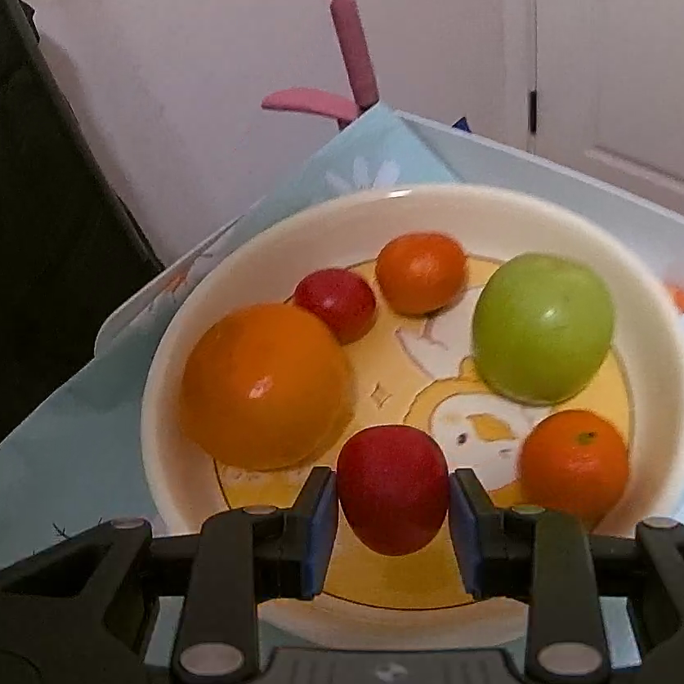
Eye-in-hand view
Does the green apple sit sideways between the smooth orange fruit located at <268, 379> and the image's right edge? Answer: Yes
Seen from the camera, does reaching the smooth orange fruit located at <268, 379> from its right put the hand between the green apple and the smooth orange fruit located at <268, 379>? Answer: Yes
